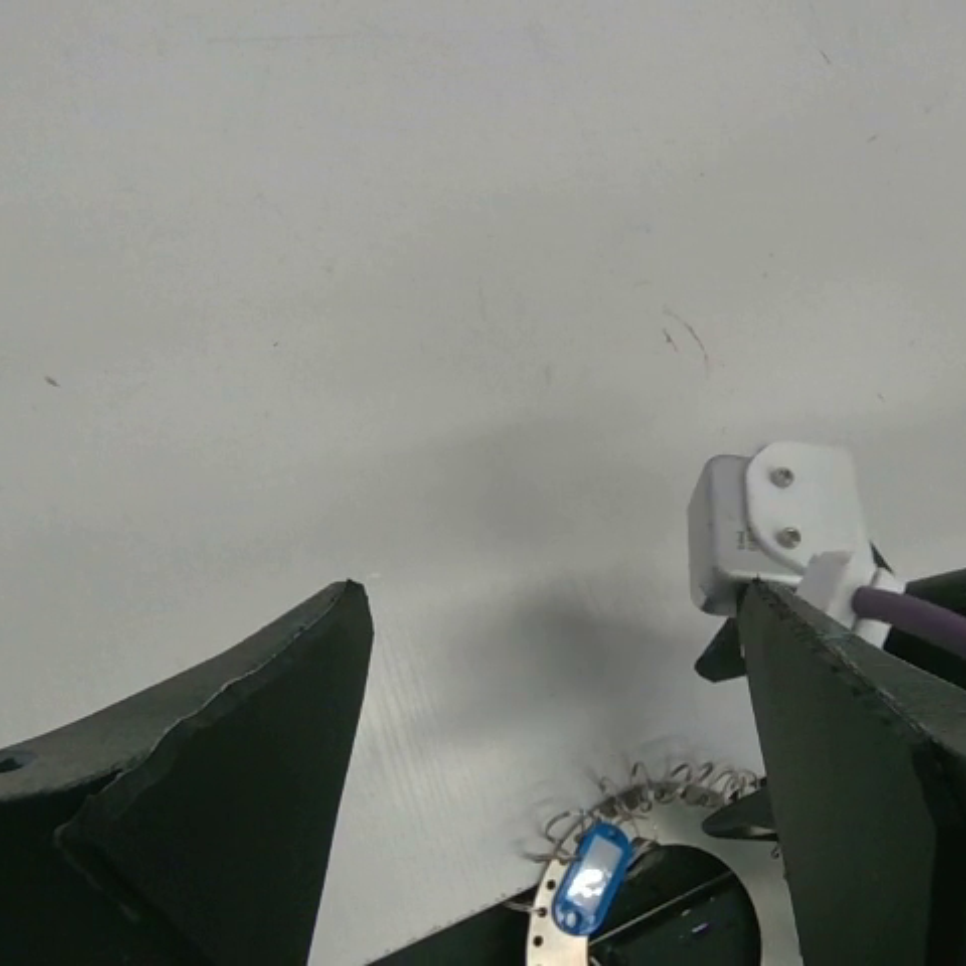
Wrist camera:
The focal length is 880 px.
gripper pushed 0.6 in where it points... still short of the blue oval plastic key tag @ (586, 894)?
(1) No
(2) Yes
2
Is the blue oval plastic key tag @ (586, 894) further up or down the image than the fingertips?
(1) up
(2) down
2
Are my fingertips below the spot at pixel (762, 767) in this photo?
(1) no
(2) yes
1
